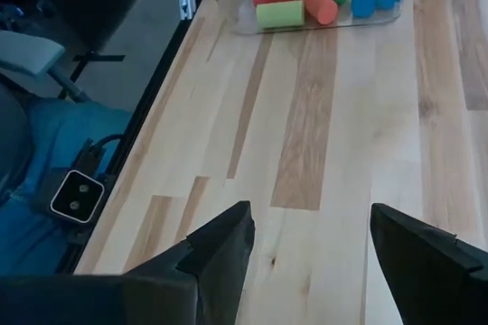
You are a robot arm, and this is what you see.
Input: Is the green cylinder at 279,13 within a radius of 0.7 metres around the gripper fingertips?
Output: Yep.
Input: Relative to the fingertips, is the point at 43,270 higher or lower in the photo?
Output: Lower.
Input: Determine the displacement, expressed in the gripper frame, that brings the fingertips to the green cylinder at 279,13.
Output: 0.022 metres left, 0.106 metres up and 0.322 metres forward.
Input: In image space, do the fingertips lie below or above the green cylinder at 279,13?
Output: Below.
